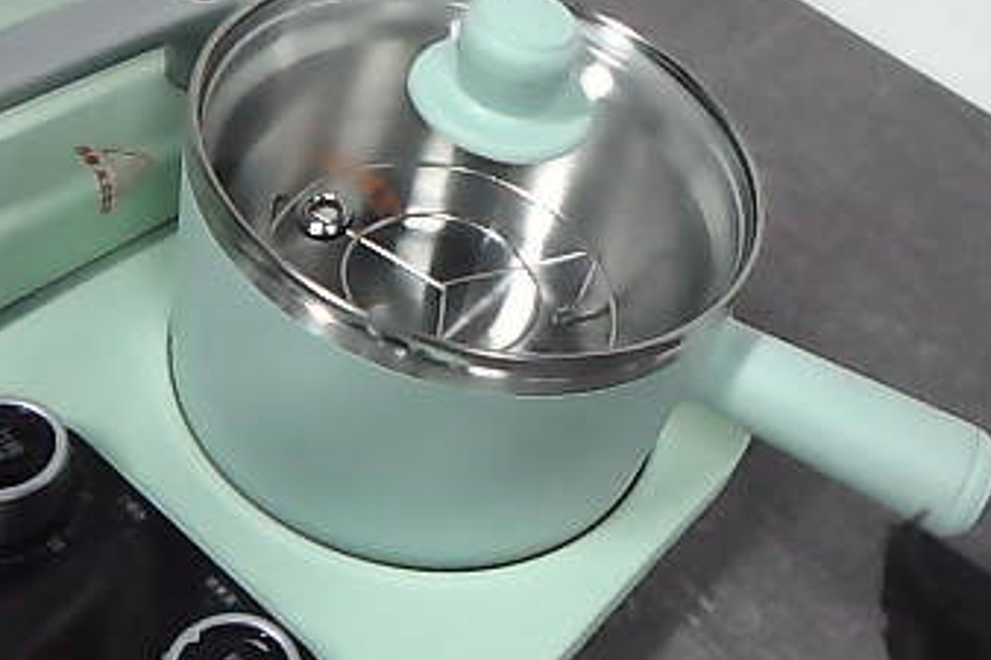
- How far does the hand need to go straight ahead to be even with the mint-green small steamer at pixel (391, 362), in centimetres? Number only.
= 17
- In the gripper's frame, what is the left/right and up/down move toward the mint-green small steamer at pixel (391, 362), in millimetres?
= 30 to the left / 62 down
